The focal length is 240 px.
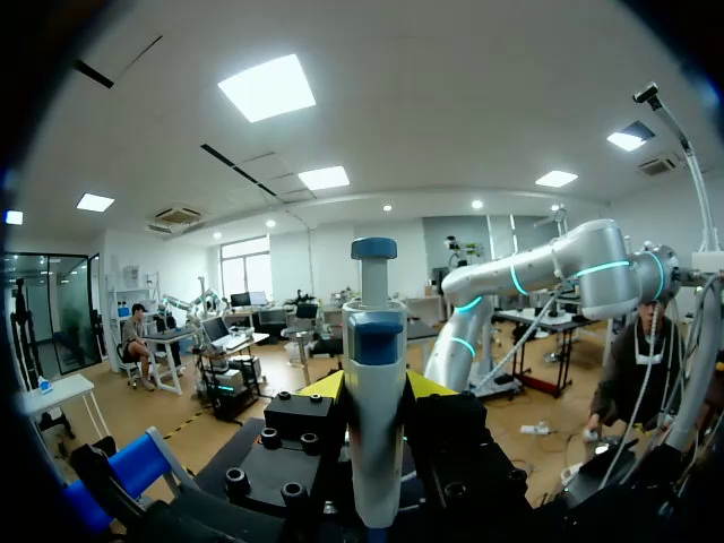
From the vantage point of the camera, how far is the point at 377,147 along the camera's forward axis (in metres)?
2.381

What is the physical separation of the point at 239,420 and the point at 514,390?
269.7 centimetres

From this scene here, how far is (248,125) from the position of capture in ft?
5.064

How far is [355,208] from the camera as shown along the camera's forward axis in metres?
4.345

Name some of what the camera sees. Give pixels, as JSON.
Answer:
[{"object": "pipette", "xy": [372, 417]}]

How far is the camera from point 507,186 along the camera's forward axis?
3.526m

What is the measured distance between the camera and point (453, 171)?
10.090 ft

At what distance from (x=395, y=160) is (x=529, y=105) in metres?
1.768

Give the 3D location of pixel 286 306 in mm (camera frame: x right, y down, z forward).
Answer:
(-1698, 455, 4510)

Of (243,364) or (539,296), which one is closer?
(243,364)

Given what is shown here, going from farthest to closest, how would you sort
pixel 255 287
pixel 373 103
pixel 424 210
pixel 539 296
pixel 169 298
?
1. pixel 255 287
2. pixel 424 210
3. pixel 539 296
4. pixel 169 298
5. pixel 373 103

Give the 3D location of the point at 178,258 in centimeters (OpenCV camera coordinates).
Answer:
(-440.1, -55.2, 409.0)

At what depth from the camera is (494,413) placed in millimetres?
1665

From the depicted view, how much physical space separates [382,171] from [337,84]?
1787 millimetres

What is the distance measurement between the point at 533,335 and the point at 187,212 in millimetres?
6167

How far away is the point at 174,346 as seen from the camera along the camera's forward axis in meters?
2.678

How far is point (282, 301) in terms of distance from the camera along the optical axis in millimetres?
5274

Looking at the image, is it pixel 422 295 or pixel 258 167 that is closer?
pixel 258 167
